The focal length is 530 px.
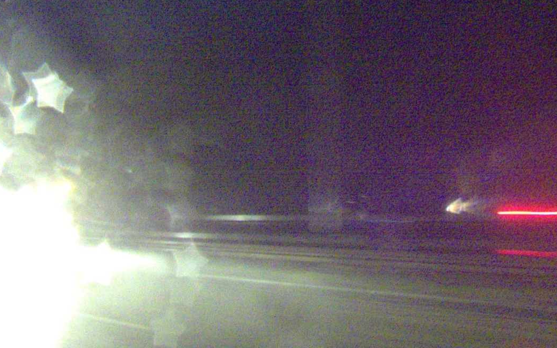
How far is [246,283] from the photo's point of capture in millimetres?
11130

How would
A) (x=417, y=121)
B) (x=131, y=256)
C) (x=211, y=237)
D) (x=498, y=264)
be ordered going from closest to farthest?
(x=498, y=264) → (x=211, y=237) → (x=131, y=256) → (x=417, y=121)

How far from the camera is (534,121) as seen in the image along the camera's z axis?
4244 centimetres

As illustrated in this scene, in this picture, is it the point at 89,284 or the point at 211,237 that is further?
the point at 211,237

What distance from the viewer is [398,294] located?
9468 mm

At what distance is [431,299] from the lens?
921cm

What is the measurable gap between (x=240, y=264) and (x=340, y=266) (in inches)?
97.4

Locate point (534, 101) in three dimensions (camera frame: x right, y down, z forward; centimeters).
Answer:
(1854, -503, 4222)

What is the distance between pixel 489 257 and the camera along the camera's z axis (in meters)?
9.32

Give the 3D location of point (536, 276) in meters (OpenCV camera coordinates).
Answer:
(4.13, 1.63, 9.17)

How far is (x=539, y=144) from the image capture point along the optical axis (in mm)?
42802

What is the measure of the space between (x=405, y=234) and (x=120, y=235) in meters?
8.03

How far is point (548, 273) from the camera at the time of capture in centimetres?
890

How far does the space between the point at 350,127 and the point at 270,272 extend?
132 ft

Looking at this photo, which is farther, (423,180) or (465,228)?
(423,180)

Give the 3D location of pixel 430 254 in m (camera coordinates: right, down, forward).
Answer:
(2.67, 1.41, 9.85)

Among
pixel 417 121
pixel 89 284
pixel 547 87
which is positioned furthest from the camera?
pixel 417 121

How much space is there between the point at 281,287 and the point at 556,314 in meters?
4.58

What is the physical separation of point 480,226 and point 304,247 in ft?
11.7

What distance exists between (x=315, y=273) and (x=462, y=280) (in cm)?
279

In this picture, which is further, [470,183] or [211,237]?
[470,183]

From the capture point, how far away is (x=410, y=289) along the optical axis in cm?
950

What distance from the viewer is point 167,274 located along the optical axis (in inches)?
496
